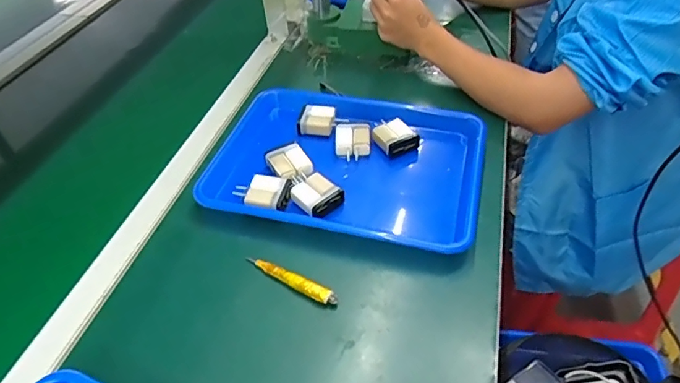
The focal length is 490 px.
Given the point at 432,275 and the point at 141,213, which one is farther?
the point at 141,213

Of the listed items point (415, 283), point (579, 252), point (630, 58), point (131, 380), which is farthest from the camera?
point (579, 252)

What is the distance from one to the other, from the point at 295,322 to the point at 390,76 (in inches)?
19.70

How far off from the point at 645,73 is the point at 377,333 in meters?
0.45

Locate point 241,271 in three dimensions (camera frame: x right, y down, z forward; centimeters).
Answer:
(-10.9, 8.8, 53.6)

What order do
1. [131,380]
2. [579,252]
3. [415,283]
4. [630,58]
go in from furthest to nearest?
[579,252], [630,58], [415,283], [131,380]

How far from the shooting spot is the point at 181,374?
1.534ft

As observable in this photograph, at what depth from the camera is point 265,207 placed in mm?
571

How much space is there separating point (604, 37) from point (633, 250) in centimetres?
41.3

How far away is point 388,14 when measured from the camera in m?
0.77

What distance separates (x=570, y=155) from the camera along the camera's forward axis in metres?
0.81

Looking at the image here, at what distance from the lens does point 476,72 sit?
0.74m

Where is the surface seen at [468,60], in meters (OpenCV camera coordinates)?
(0.196, -0.199, 0.742)

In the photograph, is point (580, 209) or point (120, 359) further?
point (580, 209)

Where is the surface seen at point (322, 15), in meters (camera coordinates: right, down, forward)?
(-0.032, -0.317, 0.880)

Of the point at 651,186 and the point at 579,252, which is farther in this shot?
the point at 579,252

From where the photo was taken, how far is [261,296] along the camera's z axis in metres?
0.52

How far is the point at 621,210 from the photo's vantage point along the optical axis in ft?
2.62

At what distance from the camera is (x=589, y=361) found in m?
0.75

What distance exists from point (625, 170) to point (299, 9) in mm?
610

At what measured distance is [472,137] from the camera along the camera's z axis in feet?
2.19

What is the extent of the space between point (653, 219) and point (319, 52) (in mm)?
635

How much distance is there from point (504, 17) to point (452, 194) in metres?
0.52
